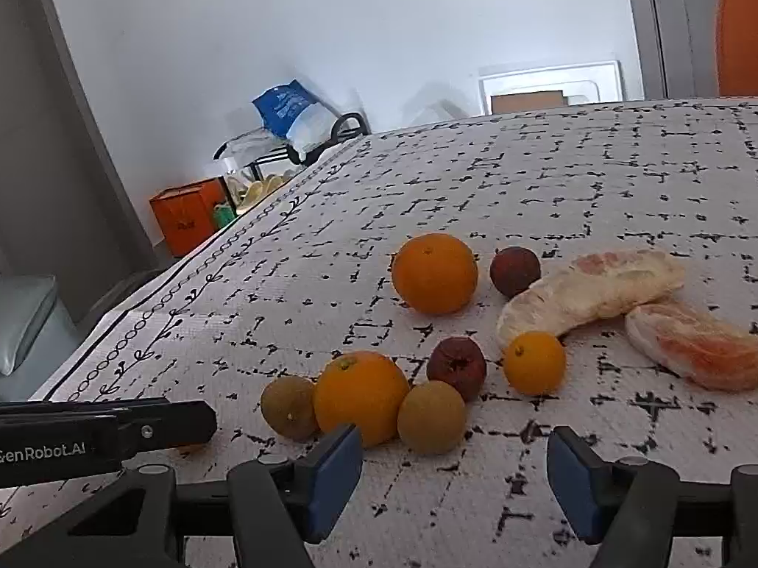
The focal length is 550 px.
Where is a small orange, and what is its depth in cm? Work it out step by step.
Location: (435, 268)
Edge pixels: (391, 274), (477, 274)
Size in the image = 477 − 391 = 86 px
True size ≈ 4.2 cm
Distance = focal length × true size ÷ size in the image = 550 × 4.2 ÷ 86 = 26.9 cm
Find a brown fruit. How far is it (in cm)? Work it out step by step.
Location: (459, 364)
Edge pixels: (434, 349), (484, 380)
Size in the image = √((484 − 434)² + (380 − 349)²) = 59 px
True size ≈ 2.3 cm
Distance = focal length × true size ÷ size in the image = 550 × 2.3 ÷ 59 = 21.4 cm
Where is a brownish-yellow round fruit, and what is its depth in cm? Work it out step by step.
Location: (430, 421)
Edge pixels: (431, 381), (431, 455)
Size in the image = 455 − 381 = 74 px
True size ≈ 2.7 cm
Distance = focal length × true size ÷ size in the image = 550 × 2.7 ÷ 74 = 20.1 cm
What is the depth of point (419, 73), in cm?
178.0
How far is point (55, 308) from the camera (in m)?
1.290
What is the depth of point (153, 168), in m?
2.405
